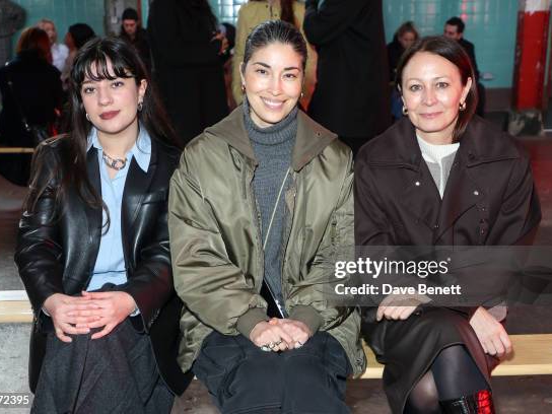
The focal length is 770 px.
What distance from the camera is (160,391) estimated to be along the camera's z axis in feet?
8.84

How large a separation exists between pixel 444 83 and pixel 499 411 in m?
1.49

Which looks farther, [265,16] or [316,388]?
[265,16]

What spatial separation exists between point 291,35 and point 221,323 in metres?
1.03

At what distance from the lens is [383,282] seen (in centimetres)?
268

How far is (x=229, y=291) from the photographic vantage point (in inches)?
101

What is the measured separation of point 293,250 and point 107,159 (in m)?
0.80

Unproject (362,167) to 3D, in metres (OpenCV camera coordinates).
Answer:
(0.31, -0.14, 2.77)

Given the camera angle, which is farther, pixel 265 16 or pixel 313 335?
pixel 265 16

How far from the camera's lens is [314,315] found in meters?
2.56

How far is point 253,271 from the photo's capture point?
8.73 feet

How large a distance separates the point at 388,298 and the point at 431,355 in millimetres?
294

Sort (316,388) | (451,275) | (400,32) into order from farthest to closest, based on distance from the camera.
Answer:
1. (400,32)
2. (451,275)
3. (316,388)

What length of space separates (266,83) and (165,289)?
81cm

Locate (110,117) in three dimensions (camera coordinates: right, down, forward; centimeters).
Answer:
(-62, -33, 285)

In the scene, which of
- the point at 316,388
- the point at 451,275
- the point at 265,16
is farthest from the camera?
the point at 265,16

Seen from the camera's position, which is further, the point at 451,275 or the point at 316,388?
the point at 451,275

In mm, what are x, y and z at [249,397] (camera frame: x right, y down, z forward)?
(-79, 560, 2263)

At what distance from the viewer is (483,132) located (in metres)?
2.81

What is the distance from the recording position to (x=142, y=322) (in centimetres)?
257

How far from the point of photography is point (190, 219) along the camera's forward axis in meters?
2.66

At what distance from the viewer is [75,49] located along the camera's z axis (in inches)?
347

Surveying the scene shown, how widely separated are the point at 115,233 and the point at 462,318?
1.25m
